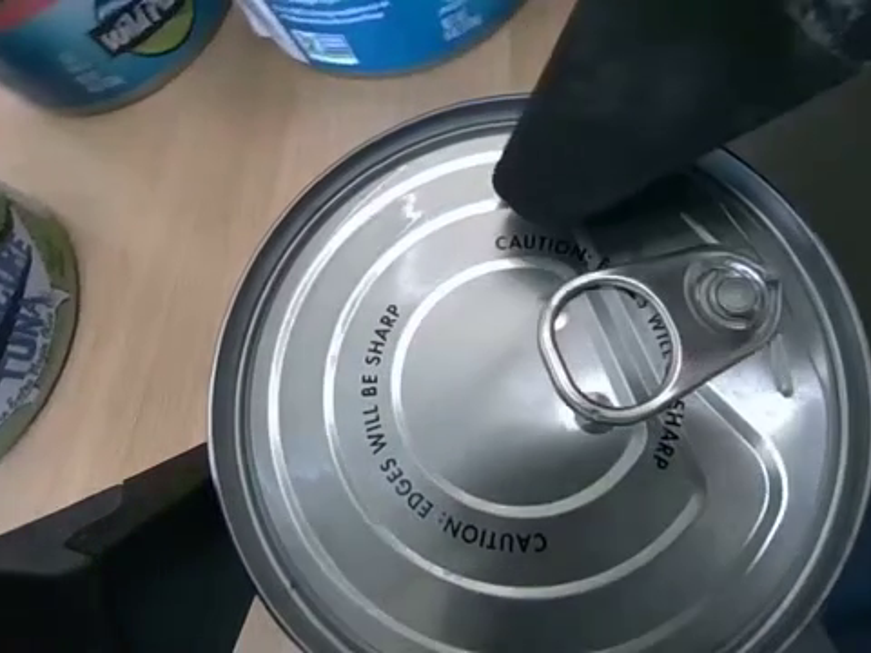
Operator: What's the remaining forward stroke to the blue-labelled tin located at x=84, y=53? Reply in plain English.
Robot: In the gripper's forward direction, the gap from the tips to the blue-labelled tin located at x=84, y=53 measures 6.4 centimetres.
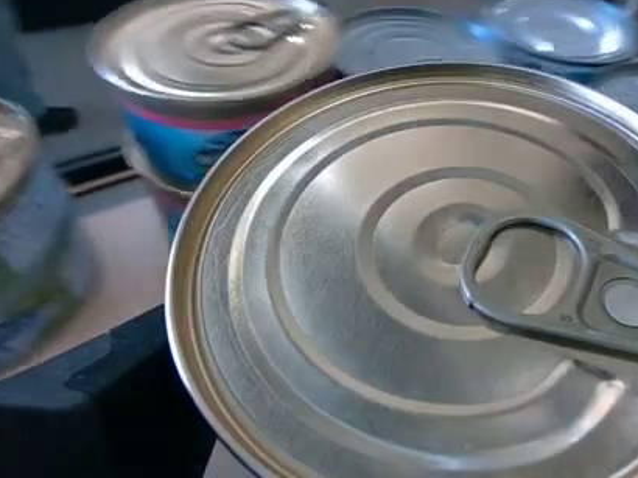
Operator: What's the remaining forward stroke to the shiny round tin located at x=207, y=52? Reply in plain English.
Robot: In the gripper's forward direction, the gap from the tips to the shiny round tin located at x=207, y=52 measures 9.4 centimetres.
